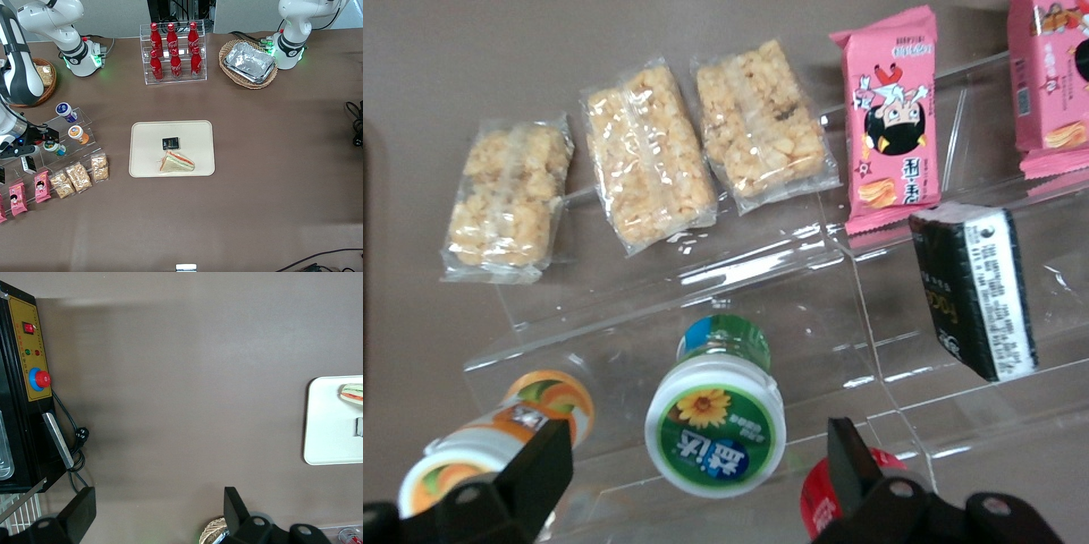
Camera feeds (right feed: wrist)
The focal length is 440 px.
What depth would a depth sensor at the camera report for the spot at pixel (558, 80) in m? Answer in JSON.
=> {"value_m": 0.308}
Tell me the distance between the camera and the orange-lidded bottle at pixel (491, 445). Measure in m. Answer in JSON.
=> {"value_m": 0.175}
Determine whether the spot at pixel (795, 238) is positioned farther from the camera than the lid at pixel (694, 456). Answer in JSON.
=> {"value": true}
